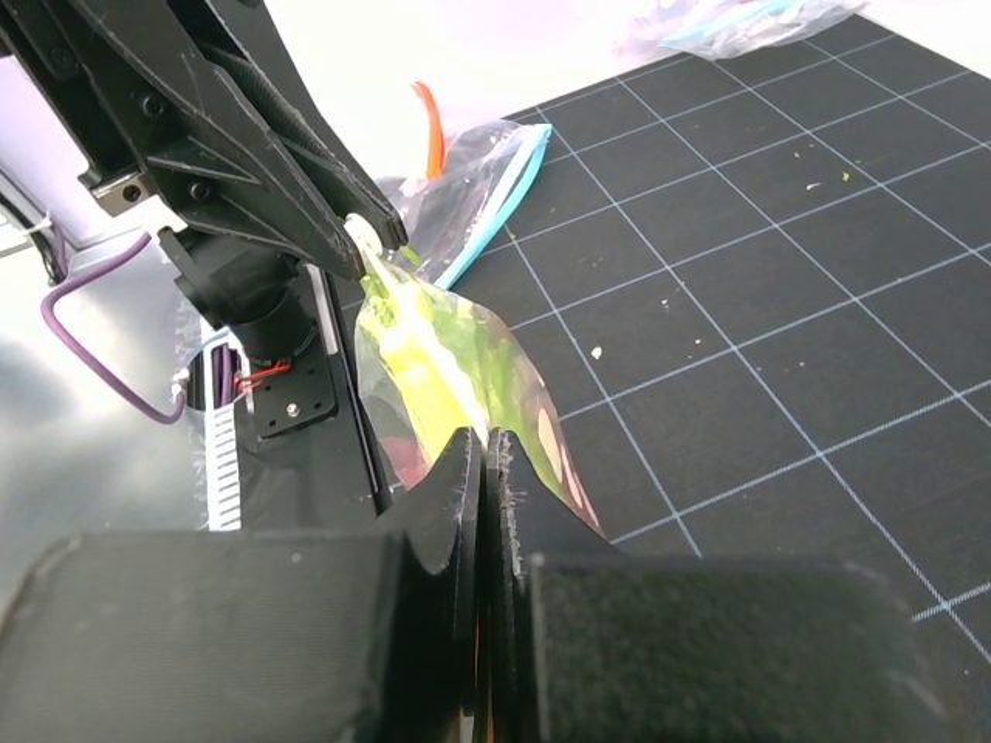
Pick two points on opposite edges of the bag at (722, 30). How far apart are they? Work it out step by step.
Actual size ~ 22.8 cm
Edge pixels: (629, 30), (822, 30)
Size in the image = 822 - 629 = 193 px
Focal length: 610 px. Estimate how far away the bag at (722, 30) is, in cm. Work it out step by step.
Depth = focal length * actual size / size in the image = 610 * 22.8 / 193 = 72.1 cm
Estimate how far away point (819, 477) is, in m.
0.398
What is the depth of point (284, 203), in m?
0.178
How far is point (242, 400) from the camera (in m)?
0.529
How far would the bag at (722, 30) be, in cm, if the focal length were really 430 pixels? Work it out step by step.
Depth = focal length * actual size / size in the image = 430 * 22.8 / 193 = 50.8 cm
